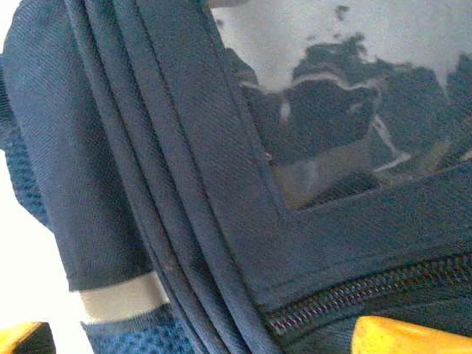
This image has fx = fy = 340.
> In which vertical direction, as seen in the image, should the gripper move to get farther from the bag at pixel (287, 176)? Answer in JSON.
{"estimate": "down"}
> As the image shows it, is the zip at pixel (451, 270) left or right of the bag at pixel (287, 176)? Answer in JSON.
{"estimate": "right"}
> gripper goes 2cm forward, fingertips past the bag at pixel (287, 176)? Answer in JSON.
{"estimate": false}
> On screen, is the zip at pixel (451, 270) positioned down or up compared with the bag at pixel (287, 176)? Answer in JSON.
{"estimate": "down"}
